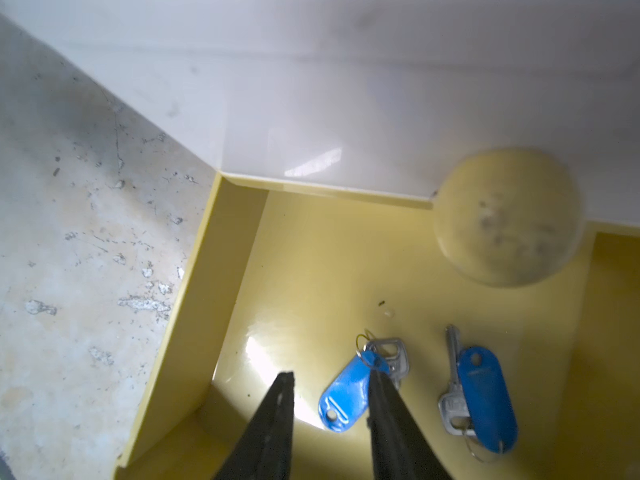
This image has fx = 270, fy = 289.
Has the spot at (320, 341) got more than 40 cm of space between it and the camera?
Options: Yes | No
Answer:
No
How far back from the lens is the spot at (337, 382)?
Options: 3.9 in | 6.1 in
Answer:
6.1 in
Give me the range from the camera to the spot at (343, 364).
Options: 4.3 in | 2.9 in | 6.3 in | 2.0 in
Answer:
6.3 in
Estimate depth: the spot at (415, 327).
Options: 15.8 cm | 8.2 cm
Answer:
15.8 cm
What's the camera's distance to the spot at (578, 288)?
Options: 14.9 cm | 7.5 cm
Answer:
14.9 cm
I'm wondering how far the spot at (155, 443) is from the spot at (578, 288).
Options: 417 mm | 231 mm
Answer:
231 mm
